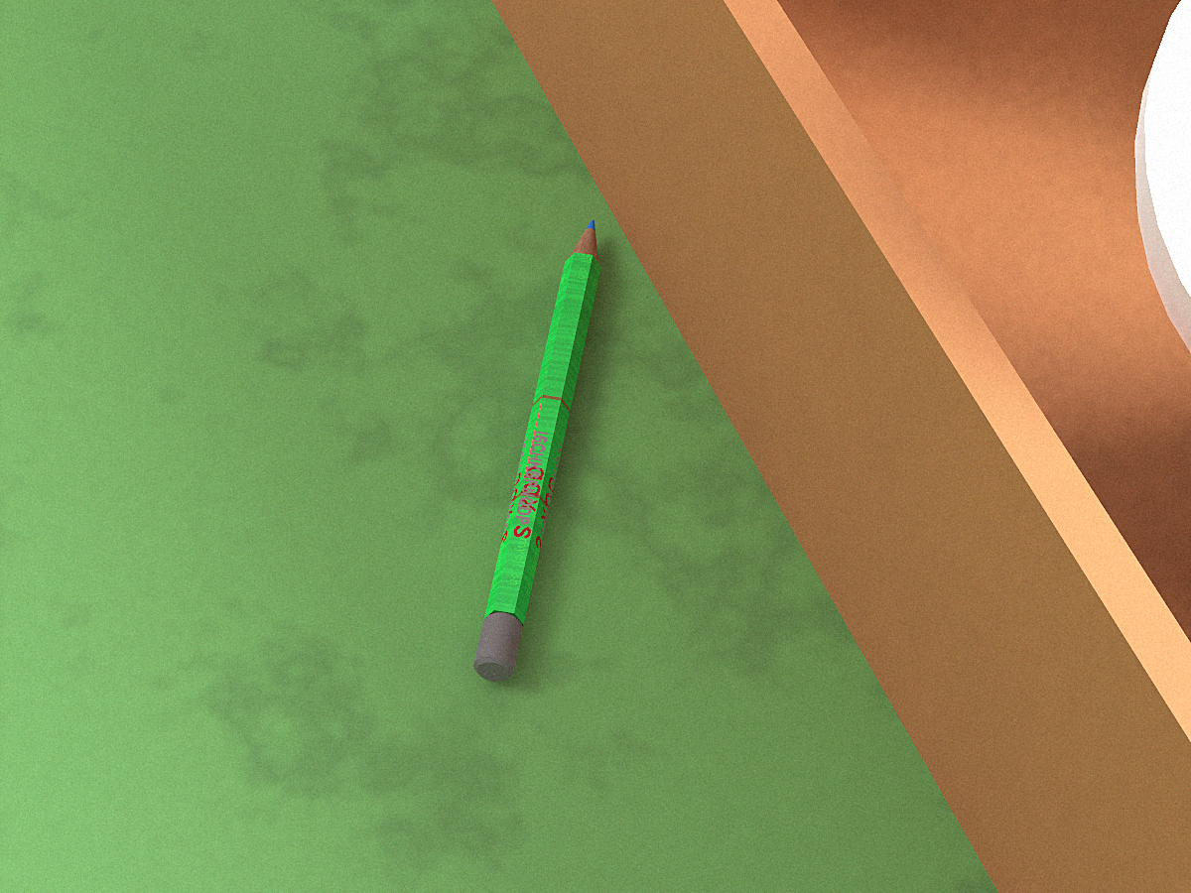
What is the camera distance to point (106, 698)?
0.766 m

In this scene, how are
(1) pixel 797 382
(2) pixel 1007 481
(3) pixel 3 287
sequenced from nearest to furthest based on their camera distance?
(2) pixel 1007 481 → (1) pixel 797 382 → (3) pixel 3 287

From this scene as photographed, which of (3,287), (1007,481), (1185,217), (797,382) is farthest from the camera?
(3,287)

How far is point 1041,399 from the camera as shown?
832mm

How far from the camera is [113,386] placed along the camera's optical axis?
826 mm

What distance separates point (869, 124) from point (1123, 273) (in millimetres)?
82

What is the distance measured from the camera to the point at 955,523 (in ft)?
2.317

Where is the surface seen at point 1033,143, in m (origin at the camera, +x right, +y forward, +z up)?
(0.118, 0.890, 0.081)

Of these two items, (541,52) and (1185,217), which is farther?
(541,52)

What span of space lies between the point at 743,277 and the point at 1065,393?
9.8 centimetres

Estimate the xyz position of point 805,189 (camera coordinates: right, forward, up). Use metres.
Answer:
(0.047, 0.734, 0.057)

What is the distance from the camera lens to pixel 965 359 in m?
0.684

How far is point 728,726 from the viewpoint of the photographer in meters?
0.769

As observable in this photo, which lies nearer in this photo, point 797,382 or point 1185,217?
point 1185,217

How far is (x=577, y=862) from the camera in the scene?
0.744 metres

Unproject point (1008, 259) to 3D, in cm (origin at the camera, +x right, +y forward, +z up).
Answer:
(10.8, 86.2, 4.9)

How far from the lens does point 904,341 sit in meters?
0.704

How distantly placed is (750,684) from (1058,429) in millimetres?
111

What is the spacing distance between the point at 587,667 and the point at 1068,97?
23.2 cm

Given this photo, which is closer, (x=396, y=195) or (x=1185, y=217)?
(x=1185, y=217)

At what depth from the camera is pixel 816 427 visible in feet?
2.527

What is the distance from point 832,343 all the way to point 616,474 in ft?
0.294

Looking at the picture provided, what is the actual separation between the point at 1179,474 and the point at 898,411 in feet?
0.420
